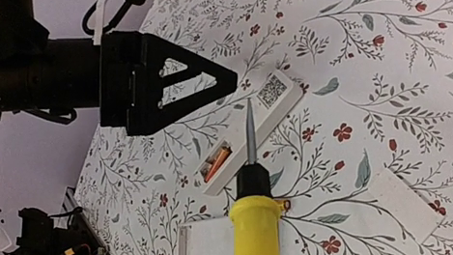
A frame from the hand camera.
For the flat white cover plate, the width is 2 centimetres.
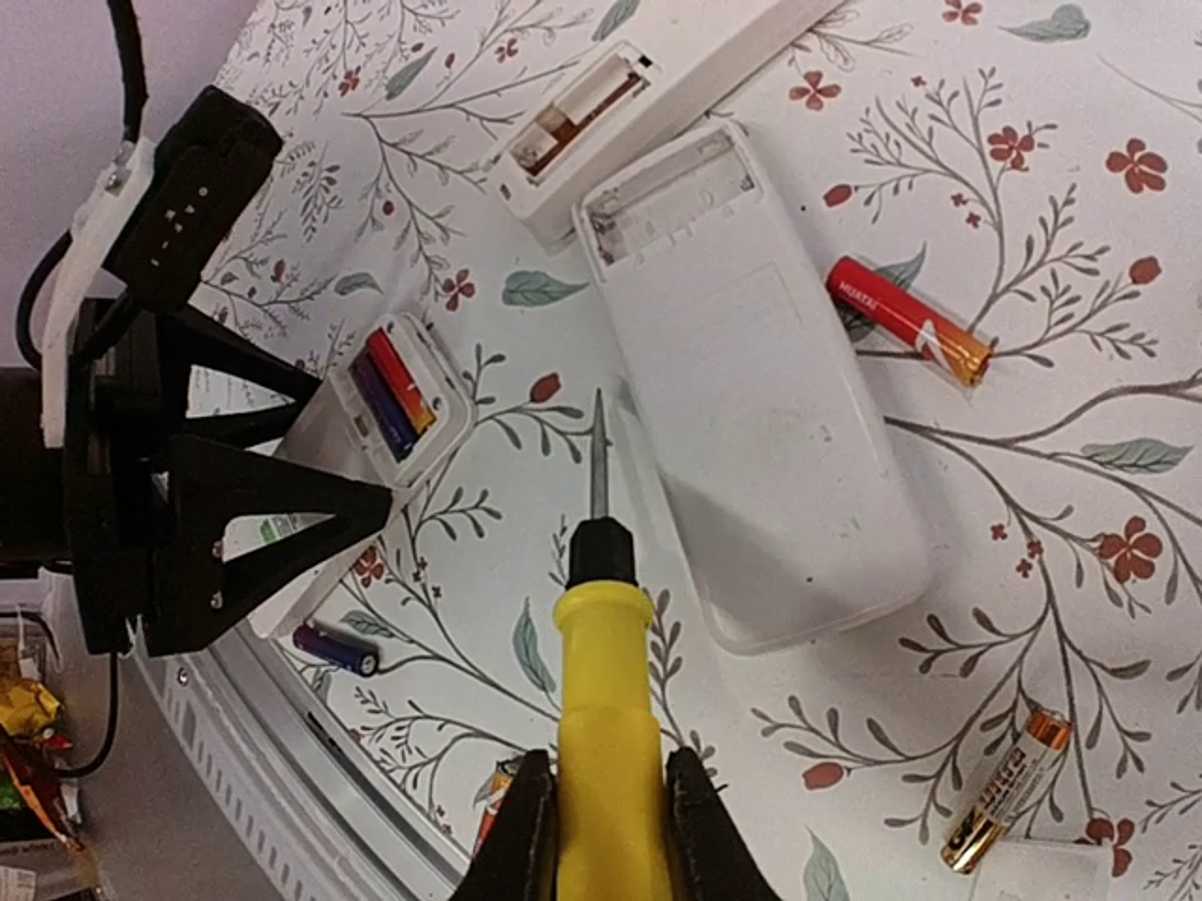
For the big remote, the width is 5 centimetres.
